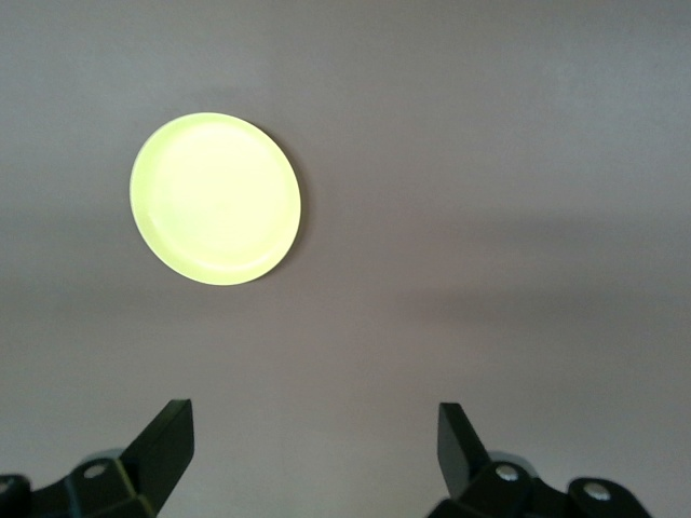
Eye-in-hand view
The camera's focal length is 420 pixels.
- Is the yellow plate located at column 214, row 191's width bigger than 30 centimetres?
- No
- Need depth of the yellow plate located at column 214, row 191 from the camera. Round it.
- The camera sees the yellow plate located at column 214, row 191 at a depth of 0.46 metres.
